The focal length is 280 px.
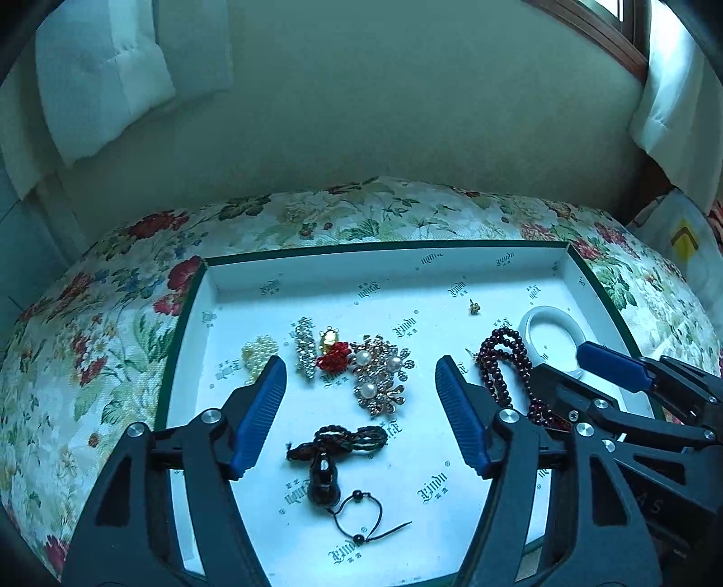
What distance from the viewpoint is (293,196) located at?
0.347m

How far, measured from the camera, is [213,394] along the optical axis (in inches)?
6.05

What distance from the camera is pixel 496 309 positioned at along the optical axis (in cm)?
20.5

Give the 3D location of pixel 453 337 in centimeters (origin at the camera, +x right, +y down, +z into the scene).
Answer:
(6.5, 3.2, 18.8)

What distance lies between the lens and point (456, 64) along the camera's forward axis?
0.934ft

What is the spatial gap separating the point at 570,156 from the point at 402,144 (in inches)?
14.45

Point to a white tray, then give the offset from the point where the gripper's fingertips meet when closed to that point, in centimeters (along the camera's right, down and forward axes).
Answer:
[316,280], offset (-3.4, -4.3, 8.2)

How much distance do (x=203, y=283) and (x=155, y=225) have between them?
24.5 centimetres

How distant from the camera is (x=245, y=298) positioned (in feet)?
0.679

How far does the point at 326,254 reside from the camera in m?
0.200

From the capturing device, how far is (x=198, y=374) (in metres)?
0.159

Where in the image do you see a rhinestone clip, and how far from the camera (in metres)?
[305, 346], 0.172 metres

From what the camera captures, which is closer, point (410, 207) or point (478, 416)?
point (478, 416)

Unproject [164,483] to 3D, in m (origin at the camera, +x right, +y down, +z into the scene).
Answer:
(-0.061, 0.059, 0.054)

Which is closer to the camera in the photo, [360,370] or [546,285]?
[360,370]

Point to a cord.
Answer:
[323, 479]

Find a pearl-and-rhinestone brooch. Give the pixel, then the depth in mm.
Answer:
[380,377], 156 mm

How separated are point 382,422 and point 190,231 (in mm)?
319

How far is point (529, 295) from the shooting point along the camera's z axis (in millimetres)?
215

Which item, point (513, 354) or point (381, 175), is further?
point (381, 175)

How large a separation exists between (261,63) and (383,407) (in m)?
0.410
